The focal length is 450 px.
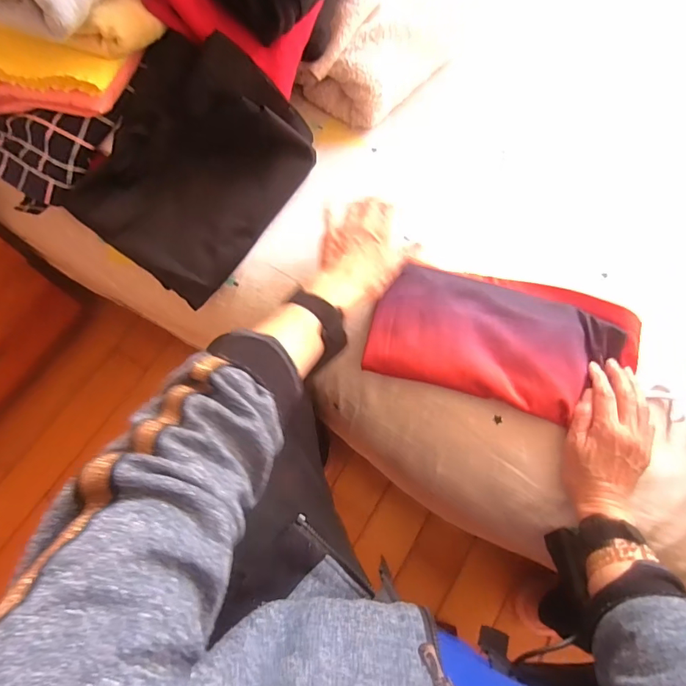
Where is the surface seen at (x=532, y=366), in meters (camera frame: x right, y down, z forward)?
(0.207, 0.026, 0.493)

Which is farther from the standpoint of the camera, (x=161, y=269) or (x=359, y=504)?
(x=359, y=504)

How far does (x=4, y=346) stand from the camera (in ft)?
2.545

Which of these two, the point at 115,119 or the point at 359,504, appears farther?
the point at 359,504

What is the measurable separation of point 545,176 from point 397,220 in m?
0.216

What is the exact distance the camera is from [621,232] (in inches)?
23.78

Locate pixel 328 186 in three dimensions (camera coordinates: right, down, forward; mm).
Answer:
(-20, -213, 616)

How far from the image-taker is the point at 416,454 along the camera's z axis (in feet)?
1.782

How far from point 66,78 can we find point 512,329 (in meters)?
0.543

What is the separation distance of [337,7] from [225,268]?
0.366m

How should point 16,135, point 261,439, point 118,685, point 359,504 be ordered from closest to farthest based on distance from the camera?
point 118,685
point 261,439
point 16,135
point 359,504

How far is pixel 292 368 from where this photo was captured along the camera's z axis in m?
0.371

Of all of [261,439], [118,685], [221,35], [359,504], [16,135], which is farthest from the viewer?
[359,504]

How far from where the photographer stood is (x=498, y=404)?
51.1 centimetres

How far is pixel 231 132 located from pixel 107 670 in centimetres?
49.8

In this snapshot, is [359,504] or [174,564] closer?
[174,564]

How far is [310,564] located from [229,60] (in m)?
0.524

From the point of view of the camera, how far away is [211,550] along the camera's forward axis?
0.782ft

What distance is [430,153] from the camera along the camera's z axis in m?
0.645

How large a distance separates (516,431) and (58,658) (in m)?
0.459

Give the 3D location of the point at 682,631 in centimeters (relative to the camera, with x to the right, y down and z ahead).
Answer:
(25.9, 22.0, 34.5)

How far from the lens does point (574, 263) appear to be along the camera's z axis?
23.55 inches

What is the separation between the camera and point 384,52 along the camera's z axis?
24.21 inches
